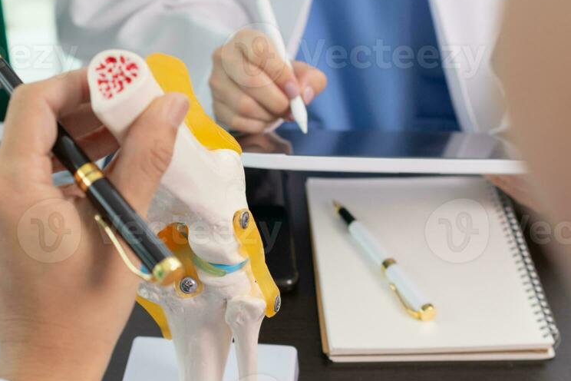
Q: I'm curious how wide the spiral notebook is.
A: 6.3 inches or so.
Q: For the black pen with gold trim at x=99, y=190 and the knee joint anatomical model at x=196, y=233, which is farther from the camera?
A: The more distant is the knee joint anatomical model.
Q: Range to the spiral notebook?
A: Looks like 26.6 inches.
